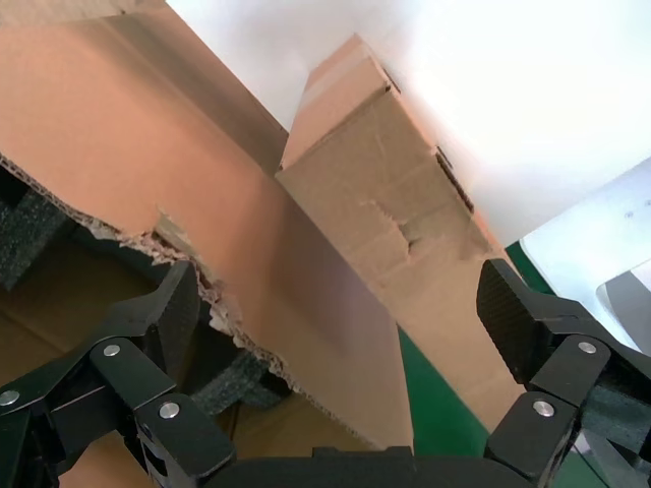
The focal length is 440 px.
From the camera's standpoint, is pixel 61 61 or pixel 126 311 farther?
pixel 61 61

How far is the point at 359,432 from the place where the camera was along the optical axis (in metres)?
0.311

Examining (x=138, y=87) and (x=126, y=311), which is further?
(x=138, y=87)

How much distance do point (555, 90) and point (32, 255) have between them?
49.3 cm

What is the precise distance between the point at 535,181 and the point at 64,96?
1.263 feet

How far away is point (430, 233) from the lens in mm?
179

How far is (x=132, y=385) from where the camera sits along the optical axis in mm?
92

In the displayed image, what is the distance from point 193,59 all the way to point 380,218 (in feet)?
1.187

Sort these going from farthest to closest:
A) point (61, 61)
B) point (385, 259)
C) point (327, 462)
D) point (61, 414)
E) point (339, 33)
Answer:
point (339, 33) → point (61, 61) → point (385, 259) → point (61, 414) → point (327, 462)

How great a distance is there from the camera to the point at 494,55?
1.202 feet

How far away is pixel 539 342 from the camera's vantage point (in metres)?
0.122

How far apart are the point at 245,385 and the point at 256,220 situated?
0.740 ft

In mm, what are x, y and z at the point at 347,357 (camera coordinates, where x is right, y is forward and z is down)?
(17, 355, 91)

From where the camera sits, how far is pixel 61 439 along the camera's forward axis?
94mm

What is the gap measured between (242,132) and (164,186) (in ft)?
0.575

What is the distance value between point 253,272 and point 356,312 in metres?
0.139

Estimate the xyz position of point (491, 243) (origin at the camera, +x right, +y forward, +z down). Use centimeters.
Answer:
(6.7, 18.4, 0.0)

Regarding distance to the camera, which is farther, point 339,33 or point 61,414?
point 339,33

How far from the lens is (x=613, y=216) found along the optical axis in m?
0.869

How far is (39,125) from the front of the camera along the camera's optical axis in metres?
0.234

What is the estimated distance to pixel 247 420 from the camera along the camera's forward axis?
0.533 metres

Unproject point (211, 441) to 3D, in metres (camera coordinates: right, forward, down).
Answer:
(-0.021, 0.078, 0.036)

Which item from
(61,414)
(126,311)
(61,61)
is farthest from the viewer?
(61,61)
